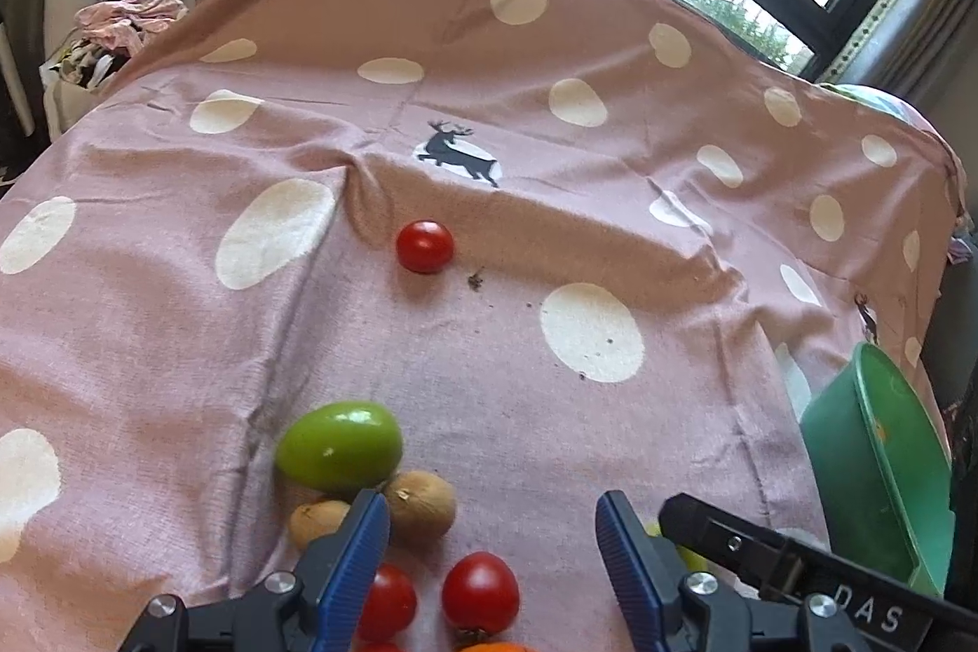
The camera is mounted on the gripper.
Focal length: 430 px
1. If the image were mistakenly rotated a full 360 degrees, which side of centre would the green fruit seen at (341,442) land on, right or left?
left
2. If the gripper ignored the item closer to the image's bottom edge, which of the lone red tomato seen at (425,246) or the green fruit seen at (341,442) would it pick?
the lone red tomato
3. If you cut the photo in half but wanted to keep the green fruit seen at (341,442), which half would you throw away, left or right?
right
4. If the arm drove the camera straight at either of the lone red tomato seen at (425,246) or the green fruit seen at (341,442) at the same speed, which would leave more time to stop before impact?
the lone red tomato
